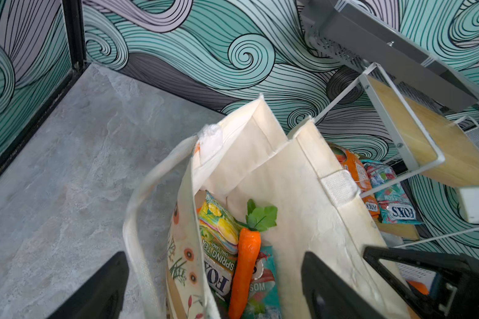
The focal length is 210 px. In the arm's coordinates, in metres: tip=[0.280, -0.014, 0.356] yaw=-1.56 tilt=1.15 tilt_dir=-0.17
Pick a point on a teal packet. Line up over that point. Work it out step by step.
Teal packet: pixel (262, 309)
Spot straight below the gripper: (136, 297)
Gap right in the image ≈ 0.185 m
Gap up in the image ≈ -0.016 m
Image right, in the arm's axes = (cos(yaw), sin(yaw)) = (cos(-1.56), sin(-1.56)) = (0.011, -1.000)
Image up, in the arm's axes = (-sin(yaw), cos(yaw)) = (1.000, 0.011)
Move = gap right × image right + gap up × image up = 0.185 × (0.011, -1.000) + (-0.016) × (1.000, 0.011) = (-0.014, -0.185) m
Goal = tip + move = (0.280, -0.014) + (-0.014, -0.185) = (0.266, -0.199) m
Distance to move = √((-0.014)² + (-0.185)²) = 0.186 m
Lined up before the move (within 0.02 m)? 0.186 ≥ 0.02, so no
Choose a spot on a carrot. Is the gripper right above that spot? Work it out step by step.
Carrot: pixel (250, 240)
Spot straight below the gripper: (136, 297)
Gap right in the image ≈ 0.164 m
Gap up in the image ≈ 0.074 m
Image right, in the arm's axes = (cos(yaw), sin(yaw)) = (cos(-1.56), sin(-1.56)) = (0.011, -1.000)
Image up, in the arm's axes = (-sin(yaw), cos(yaw)) = (1.000, 0.011)
Move = gap right × image right + gap up × image up = 0.164 × (0.011, -1.000) + 0.074 × (1.000, 0.011) = (0.076, -0.163) m
Goal = tip + move = (0.280, -0.014) + (0.076, -0.163) = (0.356, -0.177) m
Distance to move = √(0.076² + (-0.163)²) = 0.180 m
Lined up (within 0.02 m)? 0.180 ≥ 0.02, so no
